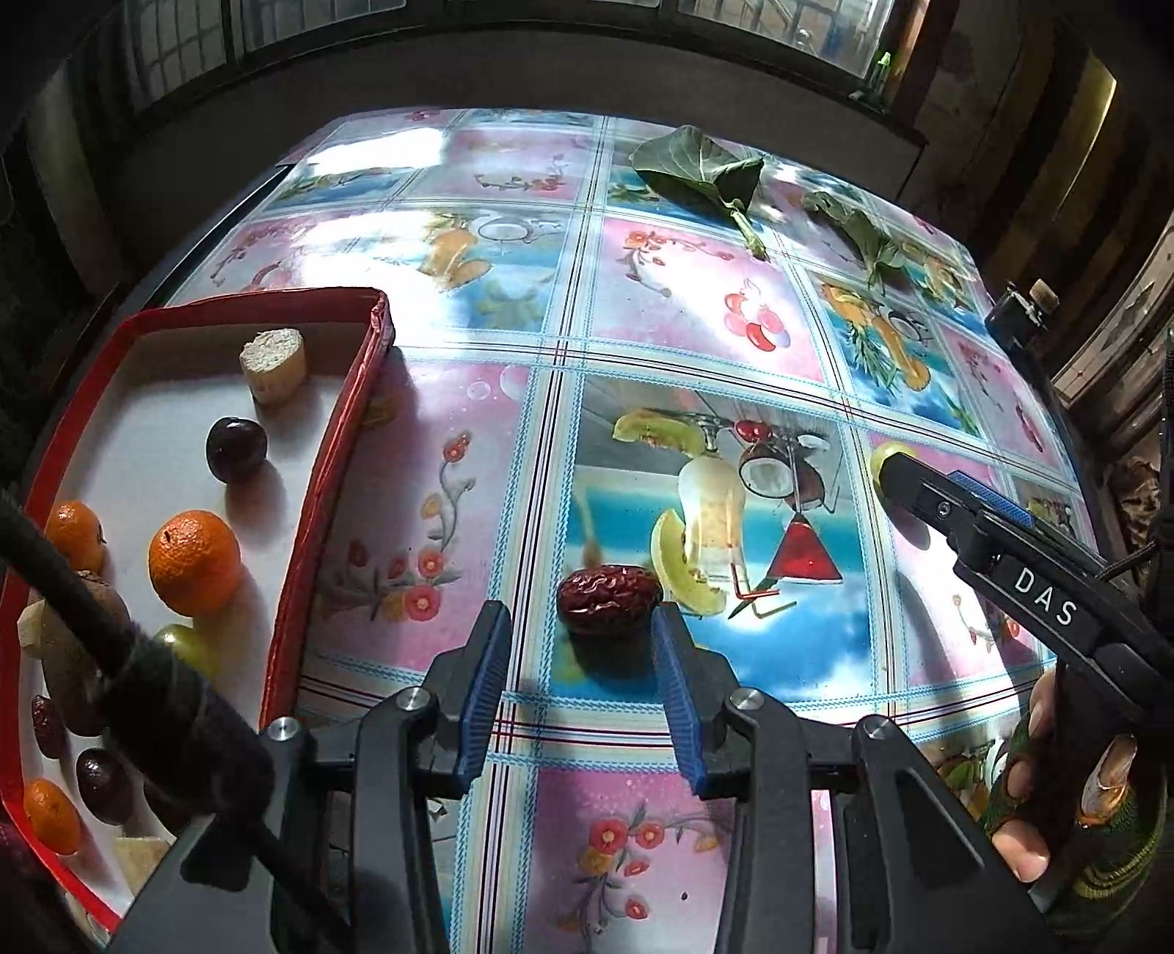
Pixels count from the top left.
Before I do anything, I need to know how wide the wrinkled red date near (605, 601) is. Measure in cm.

2.1

Along its longest axis, how long is the wrinkled red date near (605, 601) in cm?

3.1

distance from camera to the wrinkled red date near (605, 601) in cm?

12.5

